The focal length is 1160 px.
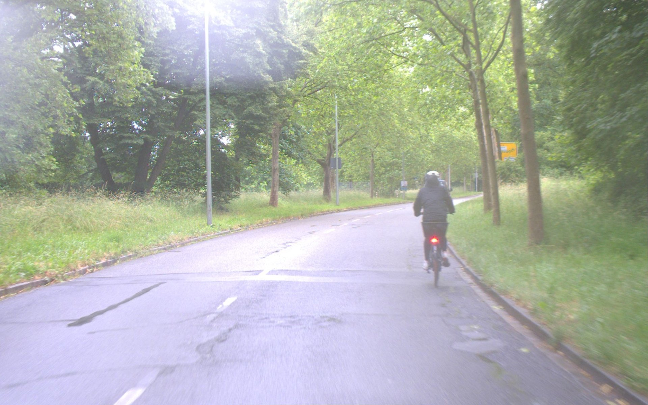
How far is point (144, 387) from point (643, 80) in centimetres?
2155

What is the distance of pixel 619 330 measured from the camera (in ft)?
35.5

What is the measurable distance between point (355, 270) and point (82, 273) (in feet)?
16.4

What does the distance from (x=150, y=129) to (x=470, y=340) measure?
3764 centimetres

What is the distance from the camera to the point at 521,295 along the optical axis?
48.8 feet

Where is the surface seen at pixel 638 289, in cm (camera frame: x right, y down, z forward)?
(377, 108, 1380)

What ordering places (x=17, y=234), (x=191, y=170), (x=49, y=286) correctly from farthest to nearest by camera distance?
(x=191, y=170)
(x=17, y=234)
(x=49, y=286)

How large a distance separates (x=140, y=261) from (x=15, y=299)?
27.9 ft

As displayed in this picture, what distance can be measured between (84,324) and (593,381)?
642 cm

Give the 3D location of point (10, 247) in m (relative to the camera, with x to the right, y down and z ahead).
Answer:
(-6.17, 0.98, 22.95)

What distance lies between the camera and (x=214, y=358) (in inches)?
411

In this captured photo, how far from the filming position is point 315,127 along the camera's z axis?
2733 inches

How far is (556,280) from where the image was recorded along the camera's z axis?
50.8ft

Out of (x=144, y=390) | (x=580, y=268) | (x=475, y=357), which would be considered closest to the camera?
(x=144, y=390)

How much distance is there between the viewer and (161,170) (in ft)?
175

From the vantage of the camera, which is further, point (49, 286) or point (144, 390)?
point (49, 286)

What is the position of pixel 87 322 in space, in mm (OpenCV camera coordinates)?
(-2782, 1458, 13723)

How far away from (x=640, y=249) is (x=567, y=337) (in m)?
8.65

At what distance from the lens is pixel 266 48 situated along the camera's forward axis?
48844mm

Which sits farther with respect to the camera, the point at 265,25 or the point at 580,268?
the point at 265,25

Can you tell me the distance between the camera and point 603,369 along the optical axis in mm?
9298

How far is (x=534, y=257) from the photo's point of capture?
19998mm

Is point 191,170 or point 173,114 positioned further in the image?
point 191,170
